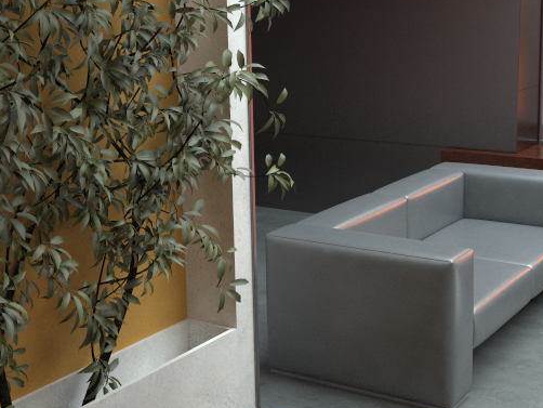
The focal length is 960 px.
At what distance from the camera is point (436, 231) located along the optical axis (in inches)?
208

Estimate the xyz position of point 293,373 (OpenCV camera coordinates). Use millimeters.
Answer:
(102, 764, 4366)

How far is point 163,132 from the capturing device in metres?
3.75

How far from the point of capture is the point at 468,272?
3.91 meters

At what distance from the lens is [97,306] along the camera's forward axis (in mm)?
3163

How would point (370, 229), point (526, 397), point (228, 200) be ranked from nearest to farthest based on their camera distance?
1. point (228, 200)
2. point (526, 397)
3. point (370, 229)

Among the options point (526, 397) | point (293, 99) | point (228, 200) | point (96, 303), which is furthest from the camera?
point (293, 99)

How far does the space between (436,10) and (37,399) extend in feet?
13.8

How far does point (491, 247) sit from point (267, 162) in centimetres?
181

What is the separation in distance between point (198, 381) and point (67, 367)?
507 mm

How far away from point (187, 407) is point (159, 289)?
0.48 meters

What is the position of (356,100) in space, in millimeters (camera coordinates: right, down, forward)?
(623, -762, 6990)

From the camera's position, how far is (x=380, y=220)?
469 centimetres

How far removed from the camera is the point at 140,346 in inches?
147

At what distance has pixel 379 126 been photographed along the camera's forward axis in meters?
6.92

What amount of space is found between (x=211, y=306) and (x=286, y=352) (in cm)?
57

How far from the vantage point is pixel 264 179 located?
7.61m

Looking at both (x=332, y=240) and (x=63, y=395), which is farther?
(x=332, y=240)

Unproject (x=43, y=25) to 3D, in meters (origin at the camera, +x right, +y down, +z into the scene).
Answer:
(-0.62, -0.49, 2.63)

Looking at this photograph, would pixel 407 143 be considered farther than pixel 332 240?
Yes

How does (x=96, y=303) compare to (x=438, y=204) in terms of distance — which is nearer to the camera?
(x=96, y=303)

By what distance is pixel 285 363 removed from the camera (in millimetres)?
4348

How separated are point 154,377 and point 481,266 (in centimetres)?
186
